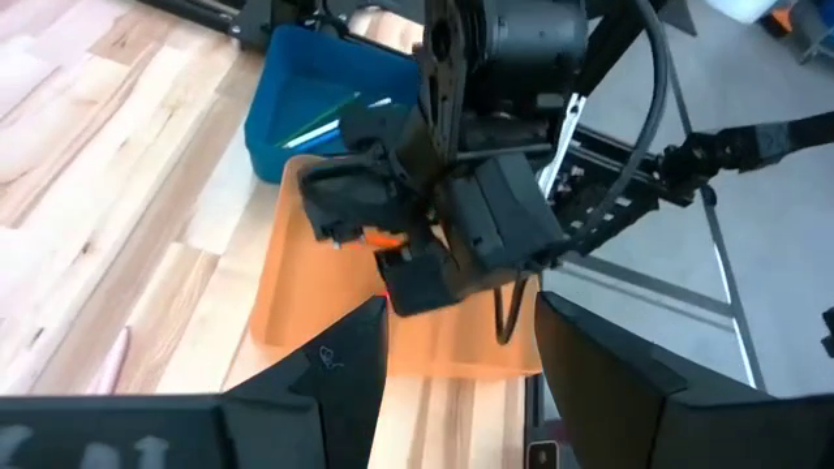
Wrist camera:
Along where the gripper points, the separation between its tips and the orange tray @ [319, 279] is 11 inches.
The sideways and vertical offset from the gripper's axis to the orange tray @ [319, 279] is 4 inches left and 5 inches down.
